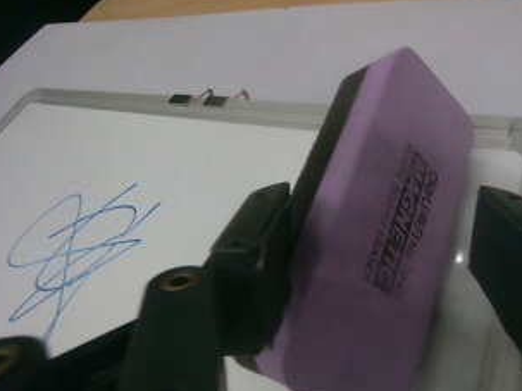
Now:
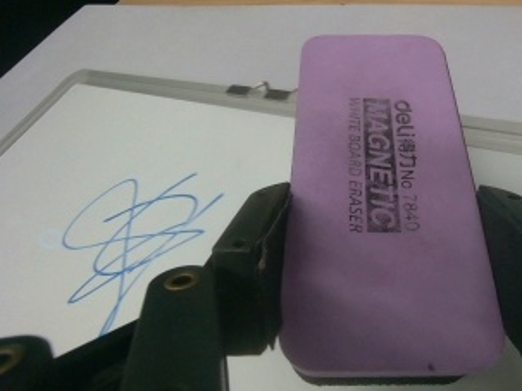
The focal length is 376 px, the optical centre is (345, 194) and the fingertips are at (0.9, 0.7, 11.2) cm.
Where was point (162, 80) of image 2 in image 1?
[111, 94]
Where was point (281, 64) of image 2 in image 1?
[228, 71]
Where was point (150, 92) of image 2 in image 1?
[99, 106]
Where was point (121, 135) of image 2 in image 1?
[69, 151]
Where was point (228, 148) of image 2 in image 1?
[168, 157]
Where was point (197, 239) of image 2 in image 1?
[133, 249]
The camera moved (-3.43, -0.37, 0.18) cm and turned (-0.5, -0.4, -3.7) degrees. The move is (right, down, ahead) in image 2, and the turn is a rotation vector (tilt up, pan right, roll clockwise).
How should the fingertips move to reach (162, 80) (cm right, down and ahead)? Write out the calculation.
Match in image 1: (111, 94)
Lens distortion: small
With the camera's turn undone = (111, 94) rotated by (0.5, 0.4, 3.7) degrees = (121, 76)
Disparity in x = 121 - 162 = -41 px
Pixels from centre = 121 - 345 = -224 px
Depth = (focal length * move right - pixels from centre * move ahead) / disparity = (376 * (-3.43) - (-224) * 0.18) / (-41) = (-1289.68 - (-40.32)) / (-41) = -1249.36 / (-41) = 30.5 cm
Right of the camera ≈ -15.0 cm
Down from the camera ≈ -9.4 cm
From the fingertips = (right, down, depth) - fingertips = (-15.0, -9.4, 30.5) - (0.9, 0.7, 11.2) = (-15.9, -10.1, 19.3) cm
Between the fingers? no
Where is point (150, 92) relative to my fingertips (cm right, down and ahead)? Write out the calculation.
Match in image 1: (99, 106)
Lens distortion: small
With the camera's turn undone = (99, 106) rotated by (0.5, 0.4, 3.7) degrees = (108, 87)
Disparity in x = 108 - 150 = -42 px
Pixels from centre = 108 - 345 = -237 px
Depth = (focal length * move right - pixels from centre * move ahead) / disparity = (376 * (-3.43) - (-237) * 0.18) / (-42) = (-1289.68 - (-42.66)) / (-42) = -1247.02 / (-42) = 29.7 cm
Right of the camera ≈ -15.5 cm
Down from the camera ≈ -8.2 cm
From the fingertips = (right, down, depth) - fingertips = (-15.5, -8.2, 29.7) - (0.9, 0.7, 11.2) = (-16.4, -8.9, 18.5) cm
Between the fingers? no
